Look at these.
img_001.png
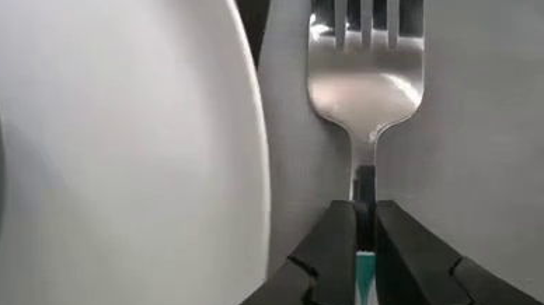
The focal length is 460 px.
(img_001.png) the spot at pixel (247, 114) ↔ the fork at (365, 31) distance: 3.6 cm.
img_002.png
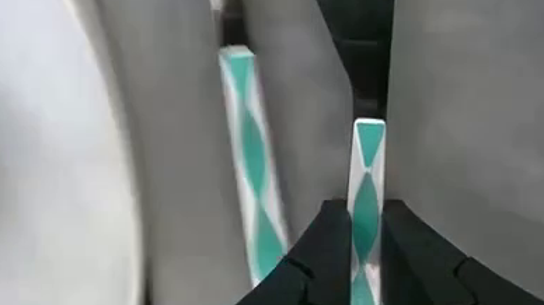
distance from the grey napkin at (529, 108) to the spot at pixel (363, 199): 4.1 cm.
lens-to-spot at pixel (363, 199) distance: 10.5 cm.
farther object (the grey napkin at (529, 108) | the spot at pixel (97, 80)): The spot at pixel (97, 80).
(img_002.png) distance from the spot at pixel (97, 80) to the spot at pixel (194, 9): 3.4 cm.
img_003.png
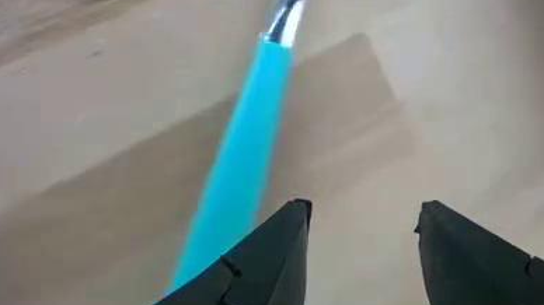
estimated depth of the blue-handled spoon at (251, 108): 13.7 cm.
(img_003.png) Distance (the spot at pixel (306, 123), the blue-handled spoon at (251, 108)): 2.0 cm.
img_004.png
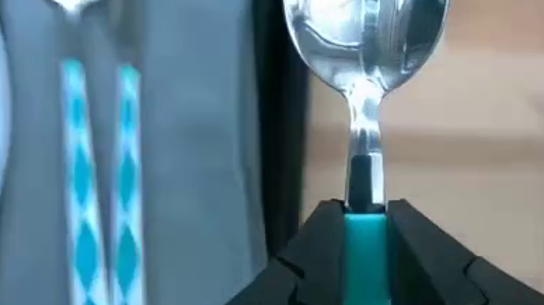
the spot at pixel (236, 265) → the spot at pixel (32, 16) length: 15.1 cm.
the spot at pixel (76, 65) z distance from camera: 22.4 cm.
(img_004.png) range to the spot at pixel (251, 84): 21.9 cm.
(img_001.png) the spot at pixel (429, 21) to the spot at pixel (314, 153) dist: 4.5 cm.
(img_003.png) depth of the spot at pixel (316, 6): 14.2 cm.
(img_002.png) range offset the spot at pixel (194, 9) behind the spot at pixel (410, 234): 2.2 cm.
